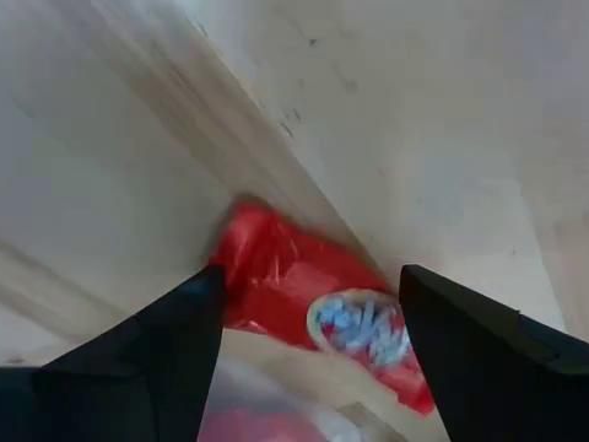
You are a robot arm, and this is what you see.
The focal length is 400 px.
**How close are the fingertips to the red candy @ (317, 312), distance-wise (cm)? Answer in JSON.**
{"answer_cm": 0.7}

